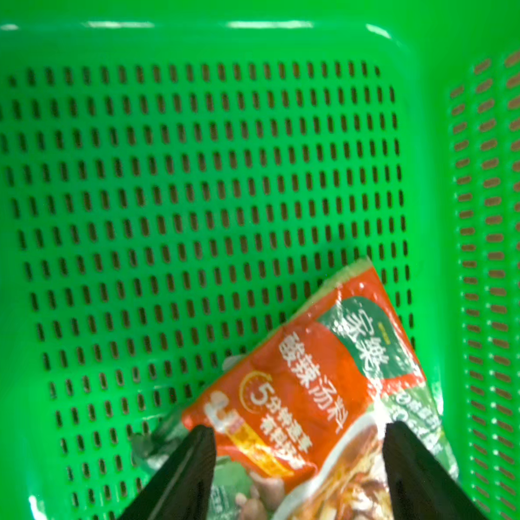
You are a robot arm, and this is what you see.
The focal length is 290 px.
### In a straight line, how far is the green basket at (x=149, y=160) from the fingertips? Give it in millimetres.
119 millimeters

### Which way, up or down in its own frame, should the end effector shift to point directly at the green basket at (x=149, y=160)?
up

